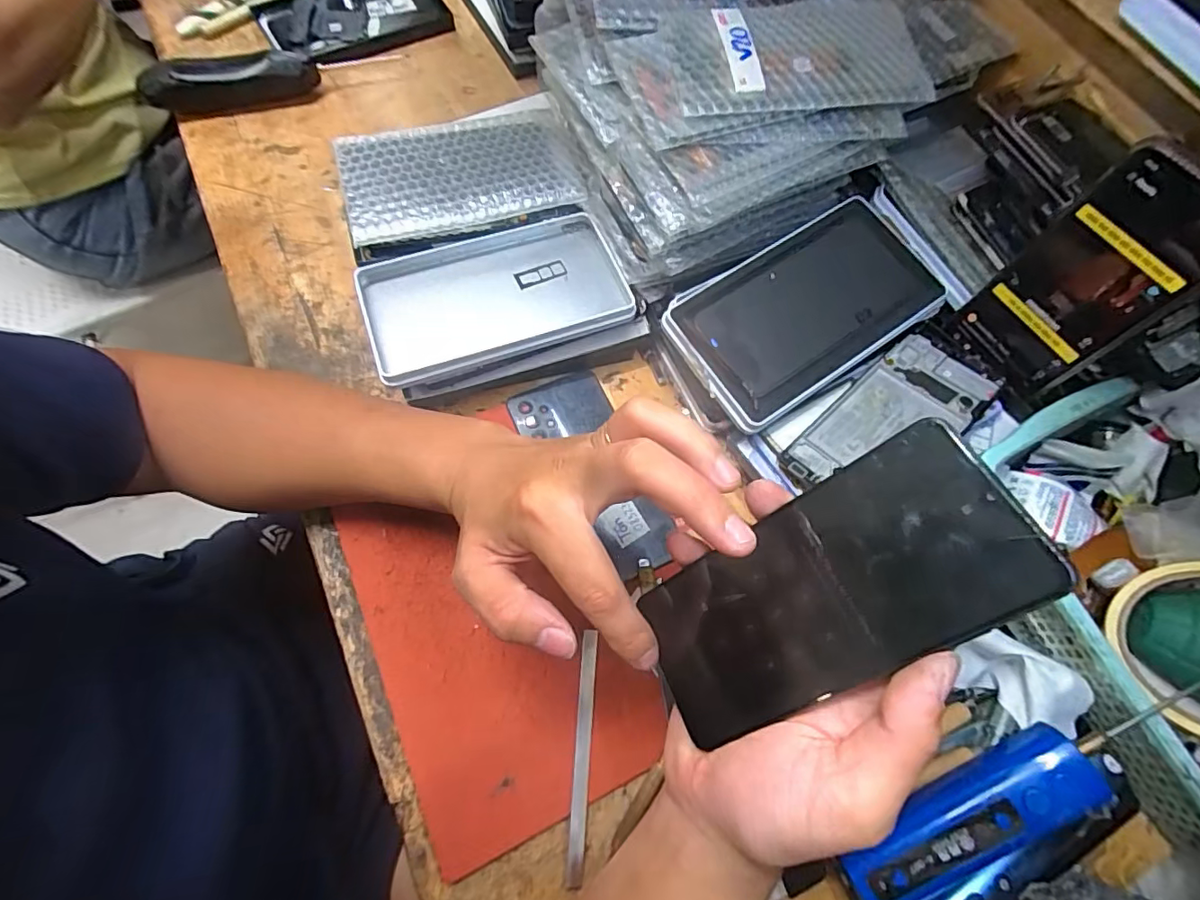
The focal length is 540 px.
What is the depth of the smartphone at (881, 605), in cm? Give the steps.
Opposite edges: (658, 668), (1016, 500)
Real size across the view: about 16.0 cm
Size in the image = sqrt((1016 - 658)^2 + (668 - 500)^2) = 395 px
Depth = focal length * real size / size in the image = 540 * 16.0 / 395 = 21.9 cm
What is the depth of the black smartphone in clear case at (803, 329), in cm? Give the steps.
Opposite edges: (698, 376), (900, 239)
Real size across the view: about 16.4 cm
Size in the image = sqrt((900 - 698)^2 + (376 - 239)^2) = 244 px
Depth = focal length * real size / size in the image = 540 * 16.4 / 244 = 36.3 cm
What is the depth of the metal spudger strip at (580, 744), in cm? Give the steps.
Opposite edges: (591, 629), (572, 889)
Real size across the view: about 15.2 cm
Size in the image = sqrt((591 - 572)^2 + (889 - 629)^2) = 261 px
Depth = focal length * real size / size in the image = 540 * 15.2 / 261 = 31.4 cm
